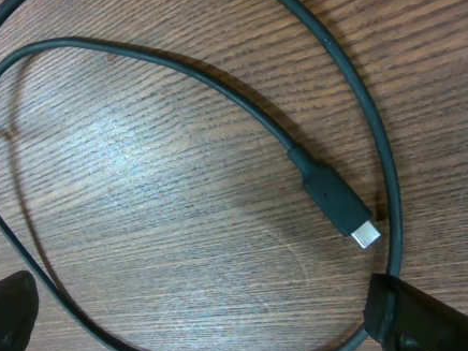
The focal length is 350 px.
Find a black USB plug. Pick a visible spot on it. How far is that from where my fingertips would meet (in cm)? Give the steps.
Where the fingertips would meet: at (206, 290), depth ≈ 9.5 cm
Black USB plug: at (335, 199), depth ≈ 11.9 cm
Forward = object depth − fingertip depth = 11.9 − 9.5 = 2.4 cm
Right of the fingertips ≈ 4.4 cm
Down from the fingertips ≈ -2.2 cm
Total distance = √(forward² + right² + down²) = √(2.4² + 4.4² + (-2.2)²) = 5.5 cm
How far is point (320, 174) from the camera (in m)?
0.120
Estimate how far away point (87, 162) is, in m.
0.161
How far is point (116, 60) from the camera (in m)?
0.145
